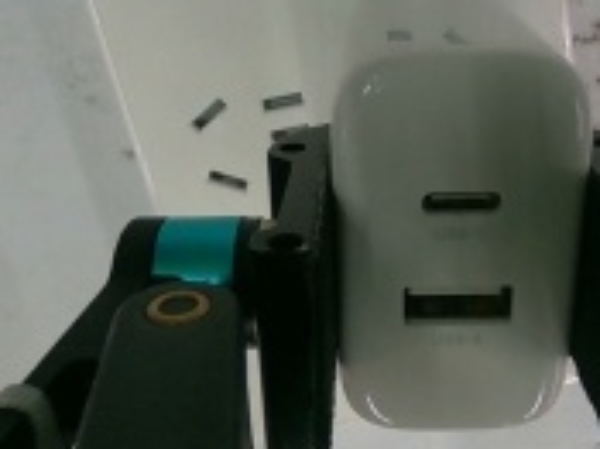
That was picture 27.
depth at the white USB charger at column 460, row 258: 9cm
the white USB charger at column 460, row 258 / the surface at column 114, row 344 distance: 4cm
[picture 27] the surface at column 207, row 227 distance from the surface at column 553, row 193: 4cm
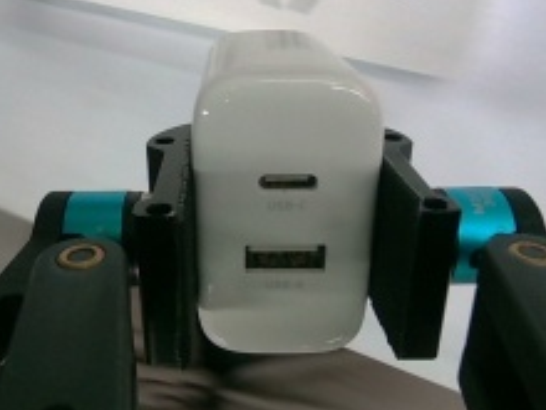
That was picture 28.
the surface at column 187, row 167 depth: 9cm
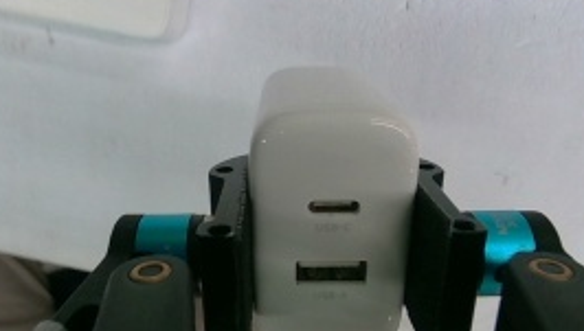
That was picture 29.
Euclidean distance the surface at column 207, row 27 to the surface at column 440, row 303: 18cm
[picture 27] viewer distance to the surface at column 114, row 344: 7cm
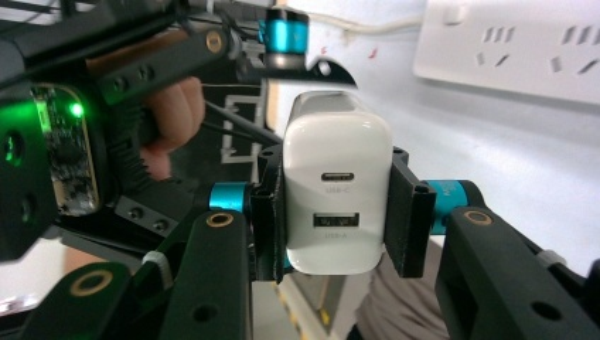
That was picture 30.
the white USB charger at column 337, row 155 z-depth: 9cm
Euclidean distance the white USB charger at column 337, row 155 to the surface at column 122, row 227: 10cm
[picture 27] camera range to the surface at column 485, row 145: 9cm
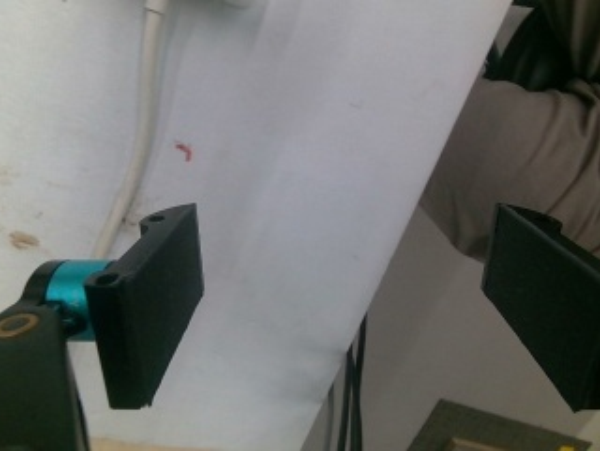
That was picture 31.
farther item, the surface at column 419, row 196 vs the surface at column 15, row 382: The surface at column 419, row 196
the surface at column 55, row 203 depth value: 24cm
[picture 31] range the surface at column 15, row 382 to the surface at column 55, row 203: 22cm
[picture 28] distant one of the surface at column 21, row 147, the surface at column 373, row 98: The surface at column 21, row 147
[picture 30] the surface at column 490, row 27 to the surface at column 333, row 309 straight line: 162cm
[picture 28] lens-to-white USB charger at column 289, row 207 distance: 10cm
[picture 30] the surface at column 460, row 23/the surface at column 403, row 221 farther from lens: The surface at column 460, row 23
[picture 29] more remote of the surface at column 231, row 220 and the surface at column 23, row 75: The surface at column 23, row 75
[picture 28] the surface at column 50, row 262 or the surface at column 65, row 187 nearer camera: The surface at column 50, row 262
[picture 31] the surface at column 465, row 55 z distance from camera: 23cm
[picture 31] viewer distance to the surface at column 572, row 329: 8cm
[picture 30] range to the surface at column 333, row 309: 159cm
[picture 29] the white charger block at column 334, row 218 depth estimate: 9cm
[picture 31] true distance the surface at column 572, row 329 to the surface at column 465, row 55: 20cm
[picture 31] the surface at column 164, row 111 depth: 23cm
